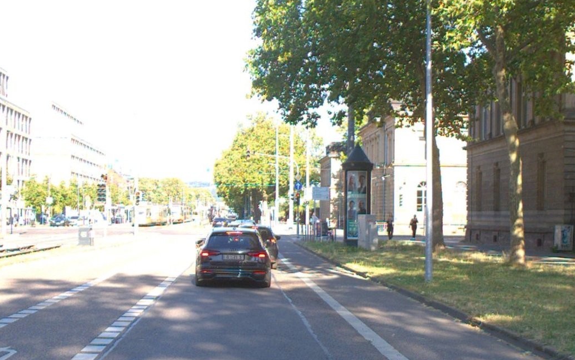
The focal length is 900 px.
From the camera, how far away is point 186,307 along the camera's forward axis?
1684 centimetres

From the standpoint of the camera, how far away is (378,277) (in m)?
25.2

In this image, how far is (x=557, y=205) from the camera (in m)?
38.9

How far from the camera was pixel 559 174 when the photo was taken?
3898cm

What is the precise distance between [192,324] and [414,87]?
26980 mm

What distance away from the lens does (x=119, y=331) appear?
12807 millimetres

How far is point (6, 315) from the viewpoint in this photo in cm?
1442

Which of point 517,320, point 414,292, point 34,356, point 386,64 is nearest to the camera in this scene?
point 34,356

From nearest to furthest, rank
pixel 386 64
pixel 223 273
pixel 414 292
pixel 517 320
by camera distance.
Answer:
pixel 517 320 → pixel 414 292 → pixel 223 273 → pixel 386 64

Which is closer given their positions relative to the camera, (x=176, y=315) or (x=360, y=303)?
(x=176, y=315)

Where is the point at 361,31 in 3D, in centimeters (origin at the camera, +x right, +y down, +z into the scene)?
(250, -477, 3077)

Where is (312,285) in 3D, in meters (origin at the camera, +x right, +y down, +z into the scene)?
(0.66, 2.59, 23.13)

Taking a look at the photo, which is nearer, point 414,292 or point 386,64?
point 414,292

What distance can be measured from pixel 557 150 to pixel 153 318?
1124 inches

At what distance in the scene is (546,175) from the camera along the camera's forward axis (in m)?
41.5

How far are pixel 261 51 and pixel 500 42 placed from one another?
906cm

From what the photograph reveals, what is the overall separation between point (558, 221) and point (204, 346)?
99.6 feet

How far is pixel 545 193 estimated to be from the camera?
41.5 m

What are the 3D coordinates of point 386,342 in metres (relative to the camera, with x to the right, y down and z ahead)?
(1.35, 2.11, 12.23)

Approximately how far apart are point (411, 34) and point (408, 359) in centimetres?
2488

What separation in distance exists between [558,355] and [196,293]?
1170cm

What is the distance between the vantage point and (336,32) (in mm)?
32986

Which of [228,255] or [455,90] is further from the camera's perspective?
[455,90]
